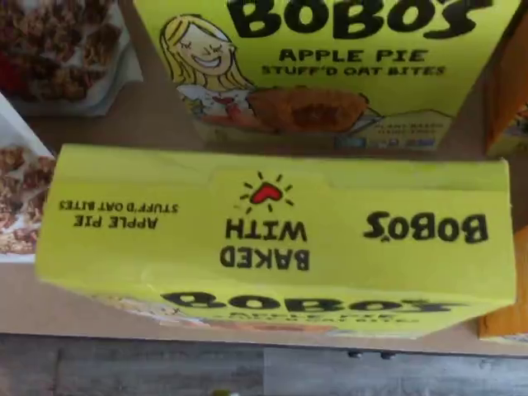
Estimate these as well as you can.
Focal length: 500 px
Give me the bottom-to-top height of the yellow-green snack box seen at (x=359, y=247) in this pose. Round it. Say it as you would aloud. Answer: six inches
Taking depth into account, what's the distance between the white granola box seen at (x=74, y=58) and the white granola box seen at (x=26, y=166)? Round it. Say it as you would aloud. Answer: three inches
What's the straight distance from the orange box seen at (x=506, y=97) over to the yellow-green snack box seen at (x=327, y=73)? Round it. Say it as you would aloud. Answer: five inches
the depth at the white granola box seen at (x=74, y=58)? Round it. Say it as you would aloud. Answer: twelve inches
